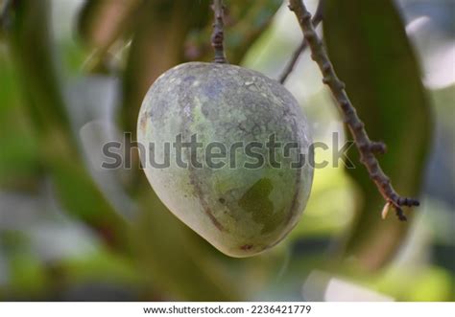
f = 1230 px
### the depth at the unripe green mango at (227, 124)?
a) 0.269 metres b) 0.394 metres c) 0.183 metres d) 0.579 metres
d

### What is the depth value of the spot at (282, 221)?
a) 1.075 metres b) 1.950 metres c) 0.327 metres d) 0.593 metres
d

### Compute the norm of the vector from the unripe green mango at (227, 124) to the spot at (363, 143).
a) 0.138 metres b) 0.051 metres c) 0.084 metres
c

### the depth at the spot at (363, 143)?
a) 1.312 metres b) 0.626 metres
b

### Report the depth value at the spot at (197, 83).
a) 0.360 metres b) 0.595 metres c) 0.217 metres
b

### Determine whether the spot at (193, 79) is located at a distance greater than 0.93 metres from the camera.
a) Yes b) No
b

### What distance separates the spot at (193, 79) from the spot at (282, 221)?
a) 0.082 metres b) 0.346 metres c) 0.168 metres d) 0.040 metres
a

